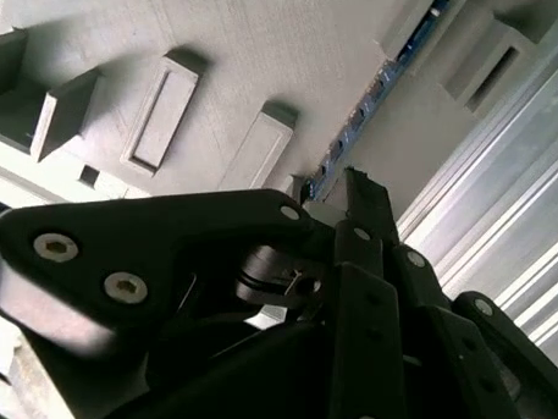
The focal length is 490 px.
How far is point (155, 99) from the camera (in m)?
0.213
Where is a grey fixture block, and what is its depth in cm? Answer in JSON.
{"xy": [176, 77], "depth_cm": 20.9}
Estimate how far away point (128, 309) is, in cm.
7.2
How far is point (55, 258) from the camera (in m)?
0.074
